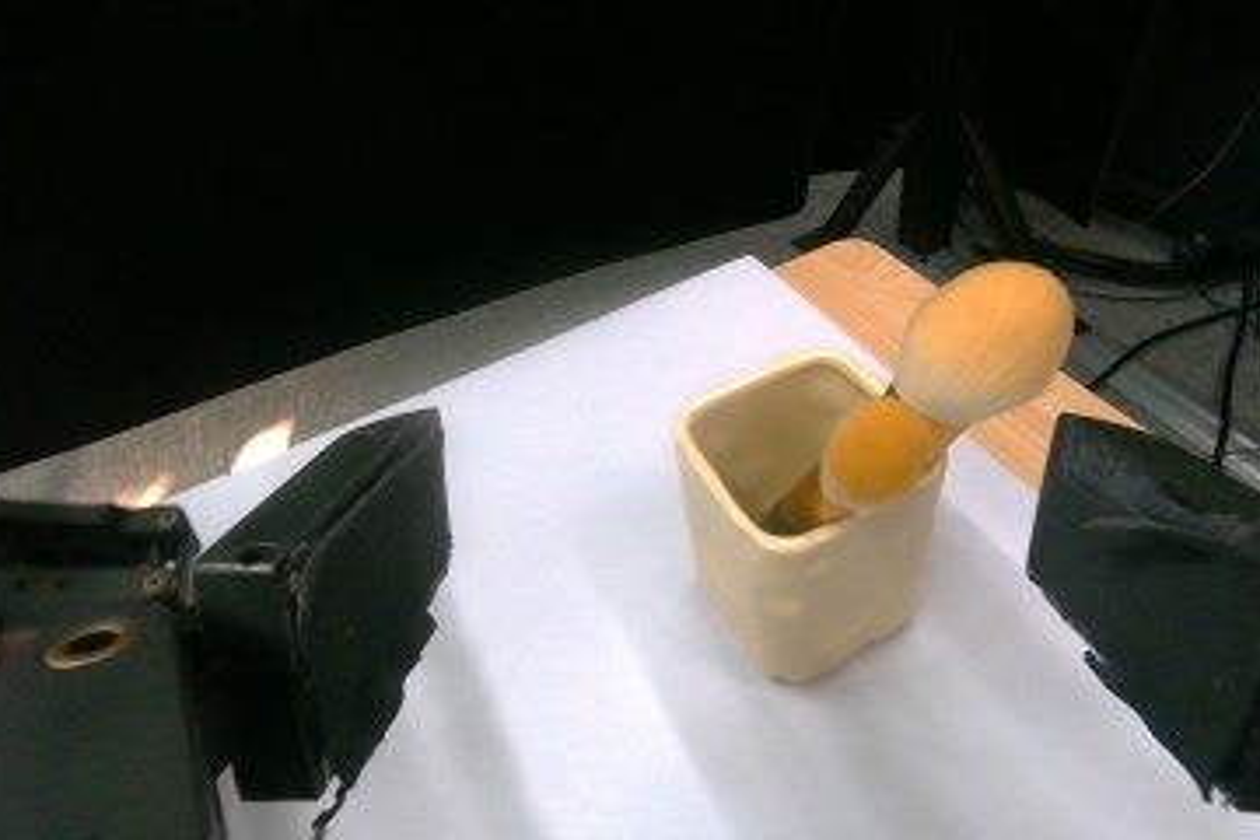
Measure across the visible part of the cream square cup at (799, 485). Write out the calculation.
Physical span ~ 12.6 cm
Opposite edges: (737, 381), (888, 633)
Span in pixels = sqrt((888 - 737)**2 + (633 - 381)**2) = 294 px
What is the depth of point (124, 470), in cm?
138.7
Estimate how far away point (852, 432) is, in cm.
21.3
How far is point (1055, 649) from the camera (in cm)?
32.4
